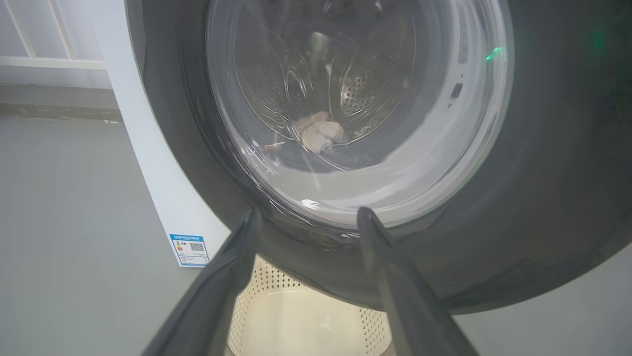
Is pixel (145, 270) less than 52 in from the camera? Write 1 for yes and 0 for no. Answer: 1
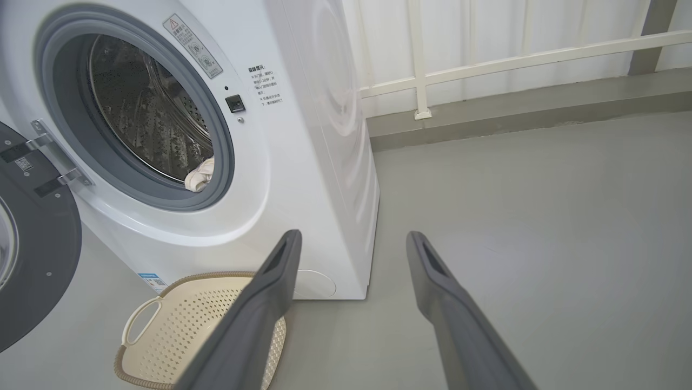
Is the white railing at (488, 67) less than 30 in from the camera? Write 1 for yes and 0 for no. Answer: 0
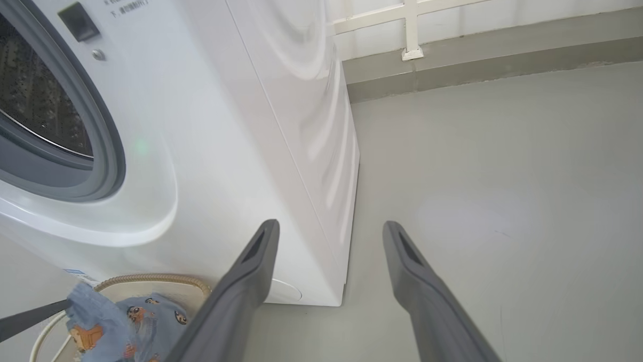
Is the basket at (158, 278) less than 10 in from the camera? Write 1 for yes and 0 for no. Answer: 0
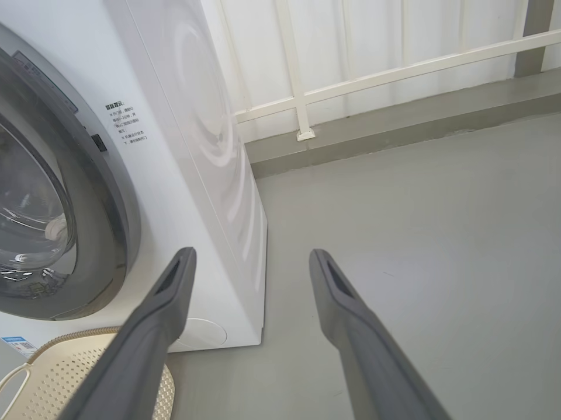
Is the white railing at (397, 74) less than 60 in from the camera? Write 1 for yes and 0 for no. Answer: 1
